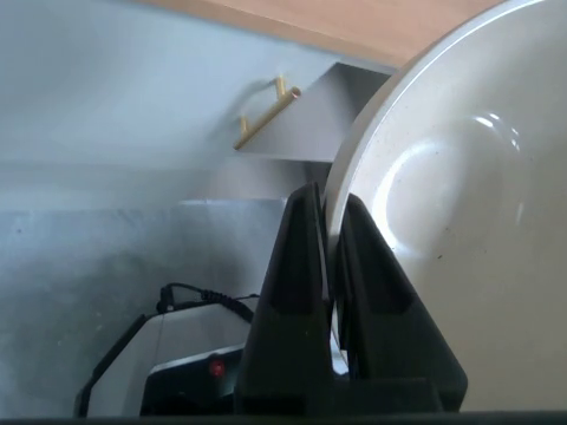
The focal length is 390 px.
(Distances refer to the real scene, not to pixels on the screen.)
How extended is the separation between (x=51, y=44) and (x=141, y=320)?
0.54 metres

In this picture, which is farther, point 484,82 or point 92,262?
point 92,262

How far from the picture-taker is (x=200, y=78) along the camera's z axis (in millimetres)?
331

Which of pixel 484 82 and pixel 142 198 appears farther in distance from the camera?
pixel 142 198

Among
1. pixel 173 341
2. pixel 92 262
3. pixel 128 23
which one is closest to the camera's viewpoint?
pixel 128 23

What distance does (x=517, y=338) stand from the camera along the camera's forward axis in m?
0.15

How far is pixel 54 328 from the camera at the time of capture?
0.81 m

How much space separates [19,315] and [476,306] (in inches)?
34.99

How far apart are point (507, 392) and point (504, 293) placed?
39 mm

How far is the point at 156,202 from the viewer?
801mm

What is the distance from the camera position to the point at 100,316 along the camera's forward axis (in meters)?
0.86

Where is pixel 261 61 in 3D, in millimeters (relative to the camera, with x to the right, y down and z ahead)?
(-17, -124, 318)

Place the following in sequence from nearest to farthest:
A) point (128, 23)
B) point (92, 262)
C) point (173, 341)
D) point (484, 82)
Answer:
point (484, 82)
point (128, 23)
point (173, 341)
point (92, 262)

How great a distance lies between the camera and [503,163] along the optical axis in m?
0.15

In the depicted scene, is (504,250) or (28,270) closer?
(504,250)

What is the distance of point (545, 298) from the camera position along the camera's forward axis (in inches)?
5.94

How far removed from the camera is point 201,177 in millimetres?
669

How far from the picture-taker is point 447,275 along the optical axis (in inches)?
6.42

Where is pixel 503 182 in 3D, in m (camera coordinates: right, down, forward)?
(0.092, -0.013, 0.157)

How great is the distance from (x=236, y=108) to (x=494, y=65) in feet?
1.01

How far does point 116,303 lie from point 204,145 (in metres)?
0.54

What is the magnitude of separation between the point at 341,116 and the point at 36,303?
2.417 feet

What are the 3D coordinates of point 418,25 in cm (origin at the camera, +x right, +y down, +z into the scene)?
(12.6, -17.4, 35.2)
